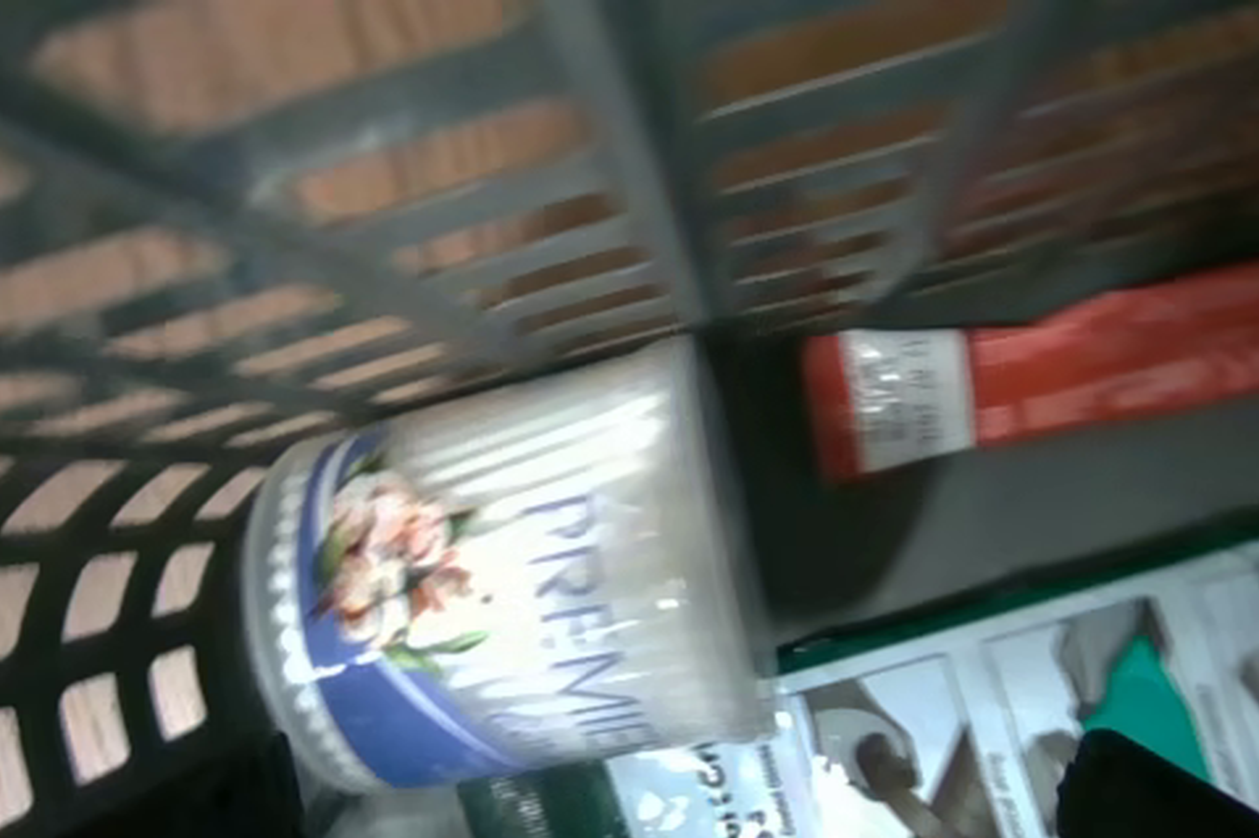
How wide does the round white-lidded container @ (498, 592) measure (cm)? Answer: 8.5
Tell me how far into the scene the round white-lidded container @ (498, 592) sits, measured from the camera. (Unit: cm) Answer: 13.8
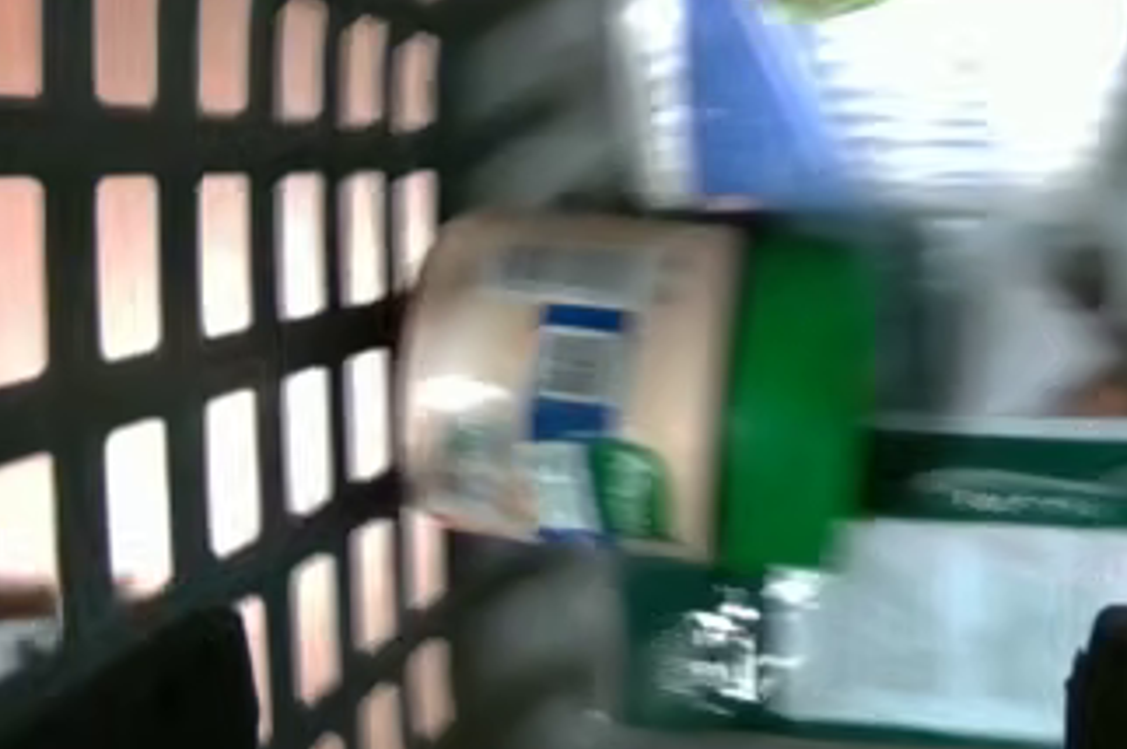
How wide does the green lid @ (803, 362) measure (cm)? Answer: 2.5
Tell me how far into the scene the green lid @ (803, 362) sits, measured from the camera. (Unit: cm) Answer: 19.9
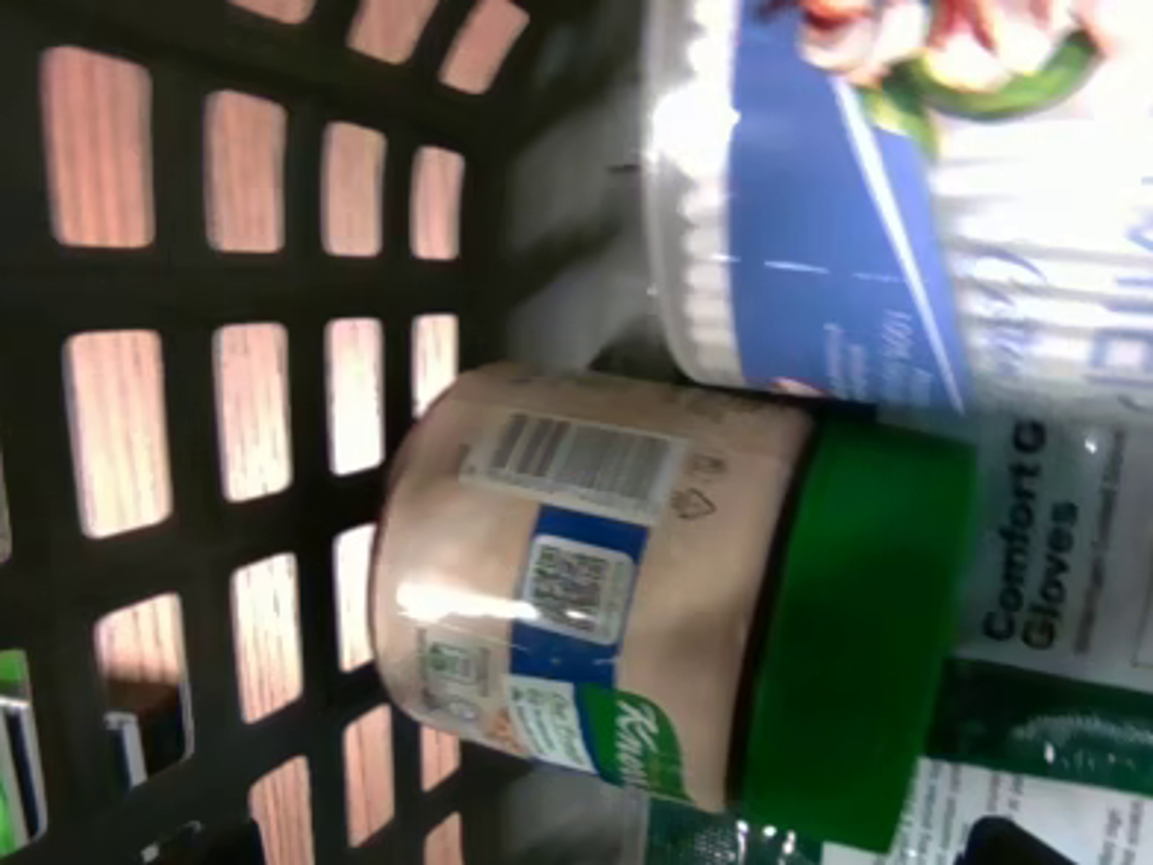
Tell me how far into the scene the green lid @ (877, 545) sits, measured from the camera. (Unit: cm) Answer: 12.6
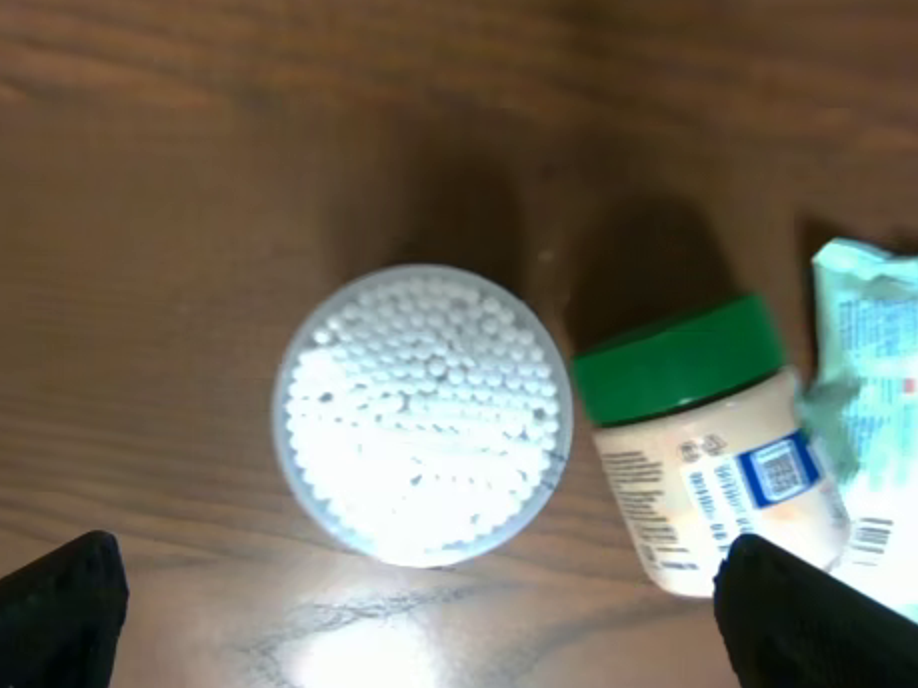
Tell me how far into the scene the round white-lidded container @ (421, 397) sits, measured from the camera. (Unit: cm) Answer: 17.6
